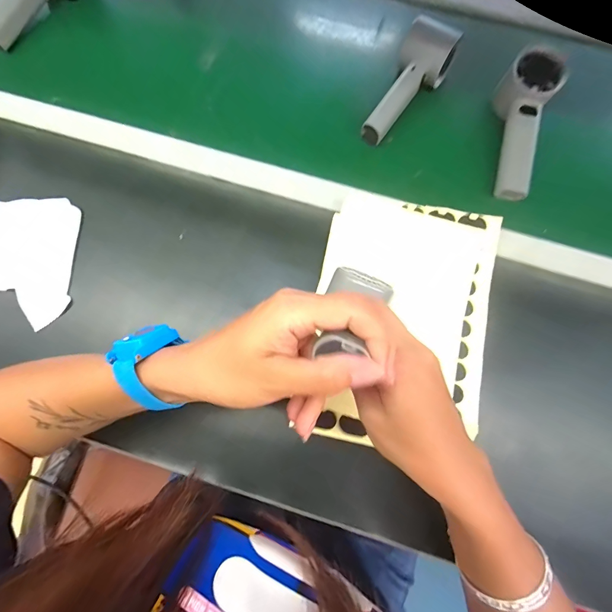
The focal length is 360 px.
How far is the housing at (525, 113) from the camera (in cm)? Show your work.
Edge pixels: (546, 47), (495, 198)
Real size ≈ 17.6 cm
Apparent size = √((546 − 495)² + (198 − 47)²) = 159 px
Depth = focal length × real size ÷ apparent size = 360 × 17.6 ÷ 159 = 39.8 cm
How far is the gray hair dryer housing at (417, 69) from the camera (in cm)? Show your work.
Edge pixels: (435, 19), (375, 145)
Real size ≈ 16.0 cm
Apparent size = √((435 − 375)² + (145 − 19)²) = 140 px
Depth = focal length × real size ÷ apparent size = 360 × 16.0 ÷ 140 = 41.1 cm
